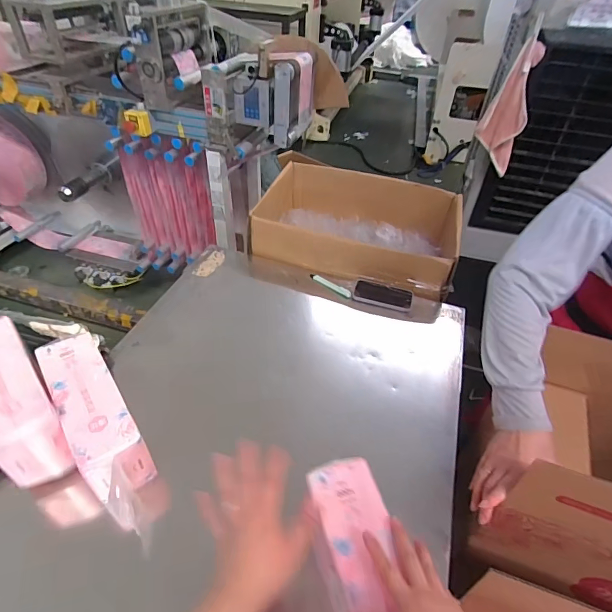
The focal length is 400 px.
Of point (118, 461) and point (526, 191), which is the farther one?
point (526, 191)

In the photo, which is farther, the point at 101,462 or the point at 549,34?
the point at 549,34

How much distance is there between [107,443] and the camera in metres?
0.572

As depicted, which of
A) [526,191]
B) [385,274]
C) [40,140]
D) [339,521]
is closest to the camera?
[339,521]

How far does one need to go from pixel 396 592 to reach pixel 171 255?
179.0 cm

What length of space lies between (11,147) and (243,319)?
1810 mm

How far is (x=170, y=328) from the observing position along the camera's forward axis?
90.9 cm

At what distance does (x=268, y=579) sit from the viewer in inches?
15.68

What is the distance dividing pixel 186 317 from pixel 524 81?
1260mm

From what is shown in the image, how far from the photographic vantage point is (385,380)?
835 millimetres

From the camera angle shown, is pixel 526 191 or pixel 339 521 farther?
pixel 526 191

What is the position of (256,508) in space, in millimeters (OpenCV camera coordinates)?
(-55, 225, 442)

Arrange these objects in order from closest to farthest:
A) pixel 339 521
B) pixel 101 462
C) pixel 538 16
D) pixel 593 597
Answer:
pixel 339 521 < pixel 101 462 < pixel 593 597 < pixel 538 16

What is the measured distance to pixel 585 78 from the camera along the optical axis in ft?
4.284

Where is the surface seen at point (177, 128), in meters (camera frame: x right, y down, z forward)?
(-0.470, -0.646, 1.452)

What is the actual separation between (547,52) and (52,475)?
1700 millimetres

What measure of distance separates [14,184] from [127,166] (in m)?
0.826

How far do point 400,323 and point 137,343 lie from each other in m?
0.614

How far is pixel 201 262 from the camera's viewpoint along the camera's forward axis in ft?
3.590

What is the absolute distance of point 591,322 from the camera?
73.2 centimetres

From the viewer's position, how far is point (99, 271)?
83.76 inches

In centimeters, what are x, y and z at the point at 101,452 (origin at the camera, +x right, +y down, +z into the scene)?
(-28.9, 20.7, 56.2)

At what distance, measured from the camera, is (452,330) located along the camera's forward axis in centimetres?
96.5
